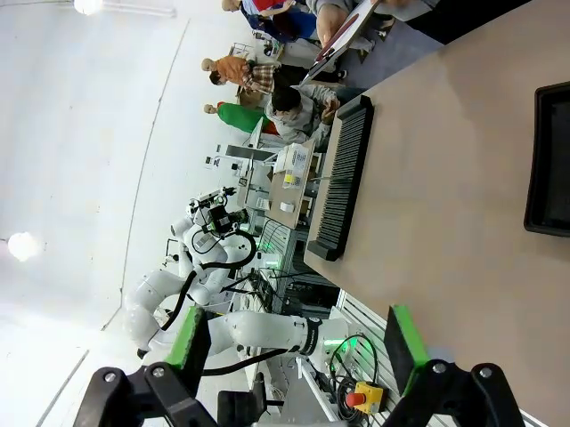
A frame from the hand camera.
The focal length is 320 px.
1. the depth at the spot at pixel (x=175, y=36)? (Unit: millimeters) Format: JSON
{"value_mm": 4645}
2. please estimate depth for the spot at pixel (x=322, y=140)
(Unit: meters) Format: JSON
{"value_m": 2.414}
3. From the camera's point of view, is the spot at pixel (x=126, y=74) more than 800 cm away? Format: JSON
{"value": false}
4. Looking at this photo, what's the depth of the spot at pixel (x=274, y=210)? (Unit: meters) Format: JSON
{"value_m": 2.563}
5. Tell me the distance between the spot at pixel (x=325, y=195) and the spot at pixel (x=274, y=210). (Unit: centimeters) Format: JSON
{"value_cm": 149.2}
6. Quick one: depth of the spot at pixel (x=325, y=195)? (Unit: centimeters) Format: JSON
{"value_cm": 108.8}
